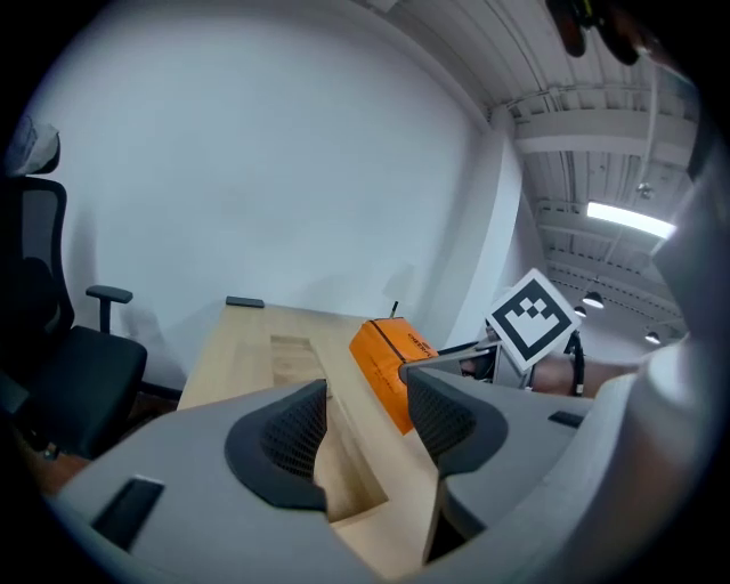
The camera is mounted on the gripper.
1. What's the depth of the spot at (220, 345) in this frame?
0.376 m
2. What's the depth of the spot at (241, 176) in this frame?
0.527 m
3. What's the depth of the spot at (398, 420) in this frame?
0.169 m
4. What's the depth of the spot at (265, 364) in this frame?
0.393 m
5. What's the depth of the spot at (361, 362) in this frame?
0.228 m
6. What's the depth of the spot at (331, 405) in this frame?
0.293 m
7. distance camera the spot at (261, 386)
0.324 m
